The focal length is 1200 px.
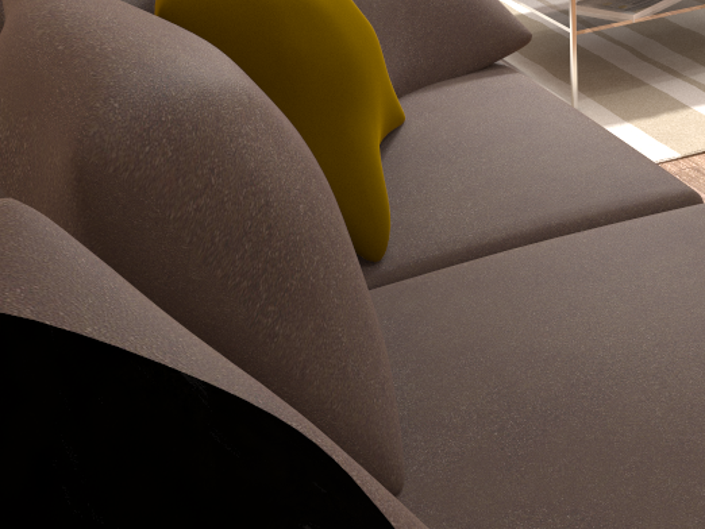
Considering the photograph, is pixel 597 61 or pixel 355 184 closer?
pixel 355 184

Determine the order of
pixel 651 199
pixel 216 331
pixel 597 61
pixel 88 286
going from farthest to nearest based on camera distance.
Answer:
pixel 597 61 > pixel 651 199 > pixel 216 331 > pixel 88 286

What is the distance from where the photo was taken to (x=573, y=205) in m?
2.07

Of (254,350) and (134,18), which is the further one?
(134,18)

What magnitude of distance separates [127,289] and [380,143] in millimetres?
1280

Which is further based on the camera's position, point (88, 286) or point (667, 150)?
point (667, 150)

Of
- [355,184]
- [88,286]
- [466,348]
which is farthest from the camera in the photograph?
[355,184]

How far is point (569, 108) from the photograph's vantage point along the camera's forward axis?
247 cm

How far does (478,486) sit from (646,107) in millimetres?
2619

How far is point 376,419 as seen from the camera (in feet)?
4.76

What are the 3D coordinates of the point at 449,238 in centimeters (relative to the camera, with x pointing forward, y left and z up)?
(201, -16, 4)

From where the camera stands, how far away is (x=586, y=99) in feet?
12.9

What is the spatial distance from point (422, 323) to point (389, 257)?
23 cm

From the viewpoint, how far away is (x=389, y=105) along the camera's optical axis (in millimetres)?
2249

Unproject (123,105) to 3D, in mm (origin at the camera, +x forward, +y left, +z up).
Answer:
(1210, 234, 162)

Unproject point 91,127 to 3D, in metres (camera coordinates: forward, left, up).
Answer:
(1.17, 0.26, 0.14)

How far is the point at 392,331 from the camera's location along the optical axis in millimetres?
1772

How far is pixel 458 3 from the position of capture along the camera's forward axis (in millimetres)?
2655

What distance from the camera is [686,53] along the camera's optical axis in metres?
4.21

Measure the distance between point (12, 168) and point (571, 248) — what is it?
942 millimetres

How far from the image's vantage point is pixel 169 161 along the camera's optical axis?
123 centimetres

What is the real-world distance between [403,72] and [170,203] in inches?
53.8

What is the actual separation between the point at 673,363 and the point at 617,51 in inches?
114
